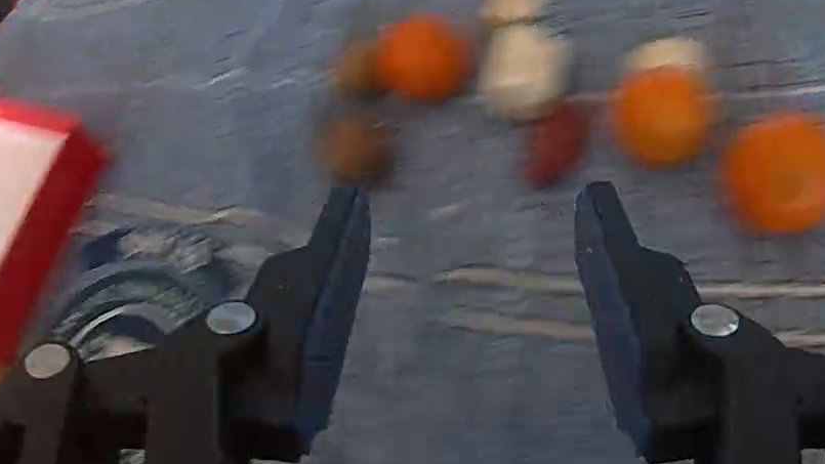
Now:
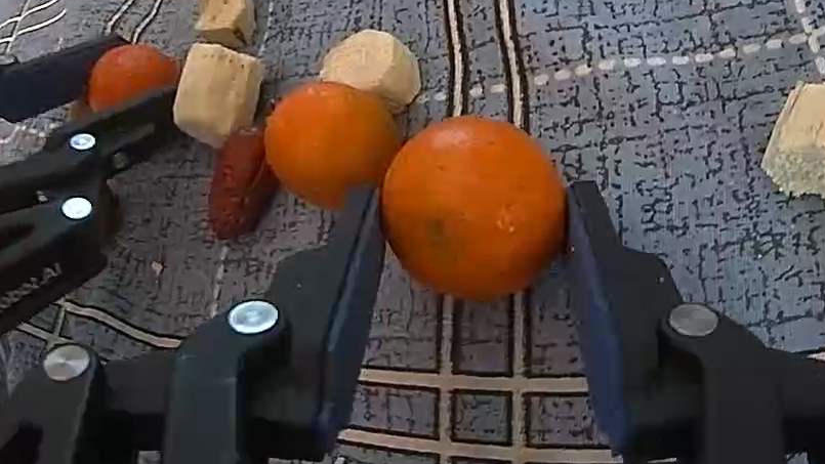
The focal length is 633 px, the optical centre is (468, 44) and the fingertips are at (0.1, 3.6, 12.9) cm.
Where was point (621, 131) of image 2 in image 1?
out of view
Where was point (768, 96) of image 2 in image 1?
out of view
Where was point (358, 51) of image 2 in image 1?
[676, 54]
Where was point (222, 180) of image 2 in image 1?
[539, 140]
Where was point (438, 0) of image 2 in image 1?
[712, 27]
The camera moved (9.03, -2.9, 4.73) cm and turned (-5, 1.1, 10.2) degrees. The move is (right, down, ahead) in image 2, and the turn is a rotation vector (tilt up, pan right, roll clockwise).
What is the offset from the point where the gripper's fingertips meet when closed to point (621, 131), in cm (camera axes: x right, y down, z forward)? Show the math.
In image 1: out of view, so can't triangulate
Depth by eye ≈ 13.4 cm
Right of the camera = (x - centre x) · depth / focal length = (621 - 468) · 13.4 / 633 = 3.2 cm
Down from the camera = (y - centre y) · depth / focal length = (131 - 44) · 13.4 / 633 = 1.8 cm
Offset = (right, down, depth) - fingertips = (3.2, 1.8, 13.4) - (0.1, 3.6, 12.9) = (3.1, -1.8, 0.5) cm
If I closed now, would that point be between the fingertips? maybe
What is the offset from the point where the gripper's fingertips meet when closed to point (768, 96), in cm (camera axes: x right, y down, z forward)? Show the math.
In image 1: out of view, so can't triangulate
Depth by eye ≈ 12.5 cm
Right of the camera ≈ 6.5 cm
Down from the camera ≈ 1.1 cm
Offset = (right, down, depth) - fingertips = (6.5, 1.1, 12.5) - (0.1, 3.6, 12.9) = (6.4, -2.5, -0.4) cm
If I closed now, would that point be between the fingertips? no
